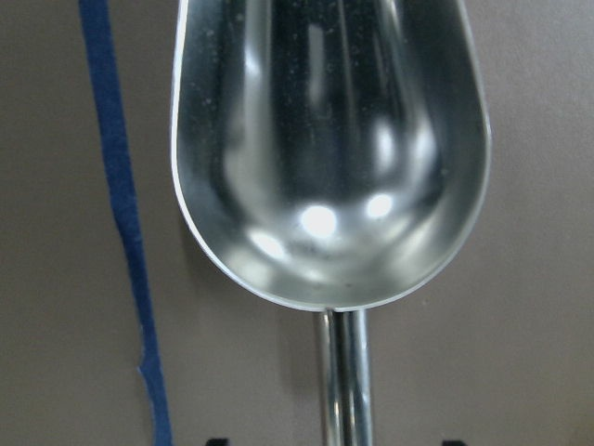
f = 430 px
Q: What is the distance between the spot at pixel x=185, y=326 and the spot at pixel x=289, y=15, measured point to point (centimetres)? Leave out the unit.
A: 13.0
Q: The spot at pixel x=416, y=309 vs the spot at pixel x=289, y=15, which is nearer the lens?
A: spot at pixel x=289, y=15
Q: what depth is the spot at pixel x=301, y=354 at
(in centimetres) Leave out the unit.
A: 19.1
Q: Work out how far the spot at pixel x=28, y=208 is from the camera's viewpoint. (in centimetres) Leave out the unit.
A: 16.3
